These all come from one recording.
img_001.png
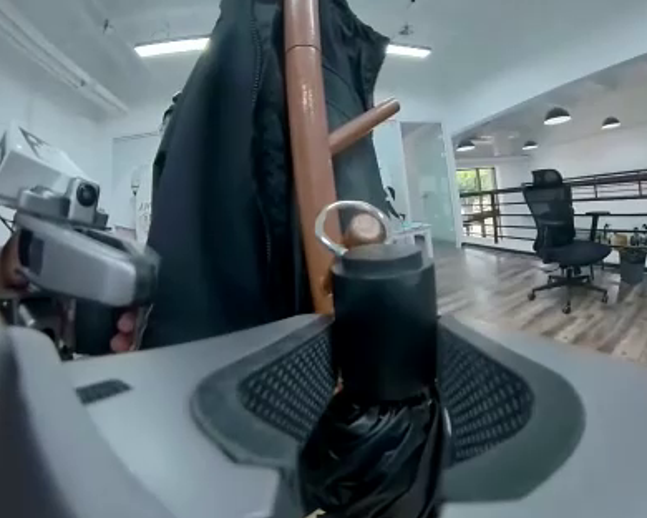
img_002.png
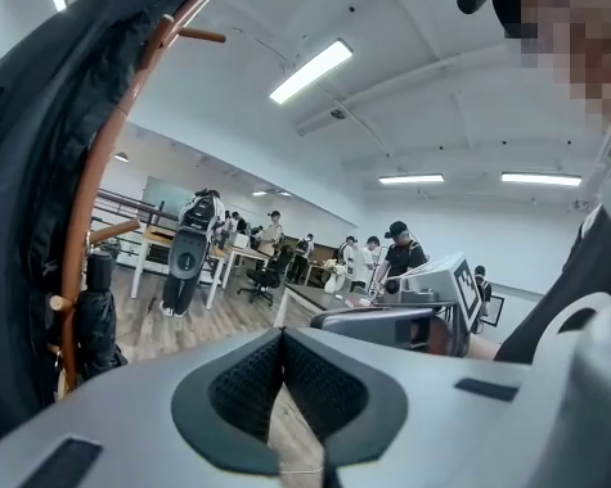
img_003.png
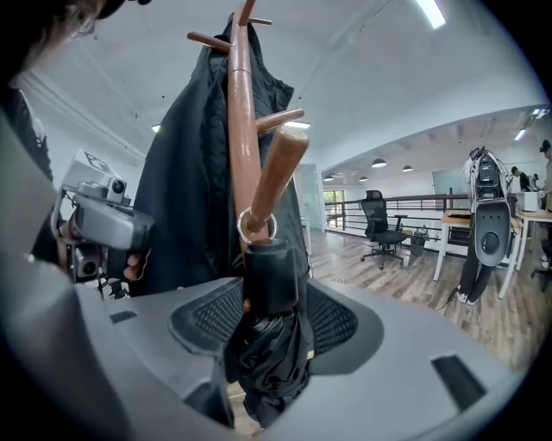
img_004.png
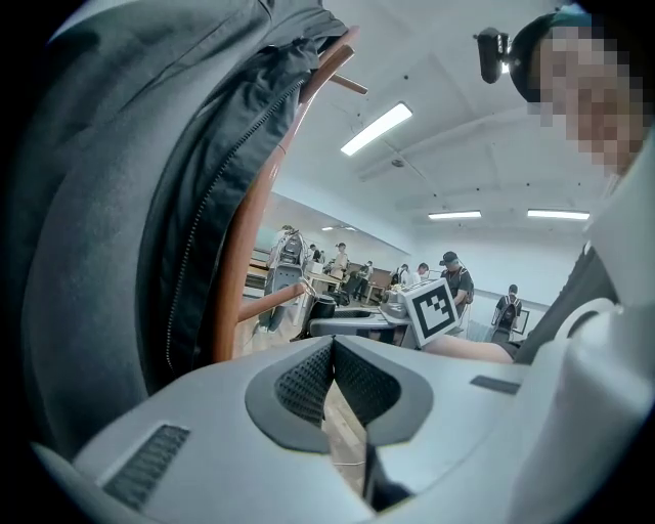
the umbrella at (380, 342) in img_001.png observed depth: 0.10 m
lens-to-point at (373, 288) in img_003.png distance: 1.22 m
